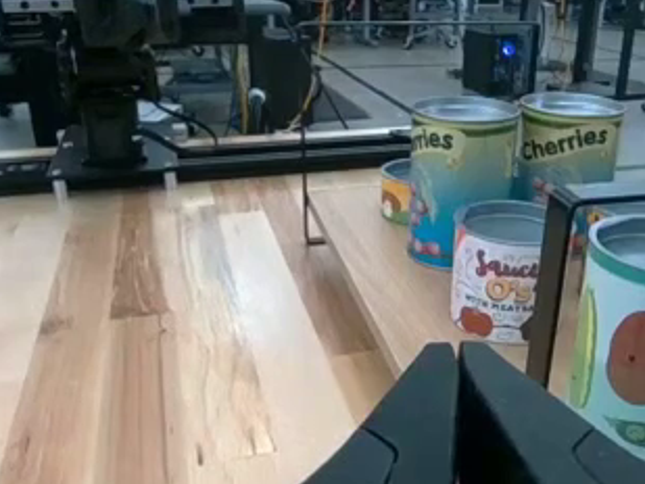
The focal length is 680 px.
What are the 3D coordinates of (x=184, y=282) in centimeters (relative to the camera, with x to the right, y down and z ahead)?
(-10.5, 3.2, 54.2)

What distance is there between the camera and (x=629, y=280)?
0.839 ft

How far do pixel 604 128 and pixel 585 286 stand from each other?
0.563ft

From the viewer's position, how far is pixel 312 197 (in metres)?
0.581

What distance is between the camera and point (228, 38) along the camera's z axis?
0.601 meters

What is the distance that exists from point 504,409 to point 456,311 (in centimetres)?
31.4

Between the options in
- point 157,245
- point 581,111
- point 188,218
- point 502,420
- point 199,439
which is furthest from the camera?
point 188,218

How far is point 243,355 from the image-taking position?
1.460 feet

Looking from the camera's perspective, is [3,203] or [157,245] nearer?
[157,245]

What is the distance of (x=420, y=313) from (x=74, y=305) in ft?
0.864

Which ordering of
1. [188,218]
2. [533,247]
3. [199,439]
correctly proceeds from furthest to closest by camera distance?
[188,218] > [199,439] > [533,247]

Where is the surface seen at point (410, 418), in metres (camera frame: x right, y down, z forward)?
(0.010, 0.020, 0.076)

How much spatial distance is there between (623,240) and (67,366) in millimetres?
337

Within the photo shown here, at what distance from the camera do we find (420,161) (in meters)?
0.427

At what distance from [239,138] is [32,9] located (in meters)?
0.343

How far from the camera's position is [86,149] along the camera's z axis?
2.625ft

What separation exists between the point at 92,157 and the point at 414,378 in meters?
0.712

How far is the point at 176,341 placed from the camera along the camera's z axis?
464 mm

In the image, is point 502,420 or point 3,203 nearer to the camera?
point 502,420

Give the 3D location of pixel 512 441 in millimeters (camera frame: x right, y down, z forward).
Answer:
(21, 22, 72)

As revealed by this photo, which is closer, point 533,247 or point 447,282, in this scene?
point 533,247

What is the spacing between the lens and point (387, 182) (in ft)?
1.730

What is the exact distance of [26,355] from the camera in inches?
17.83
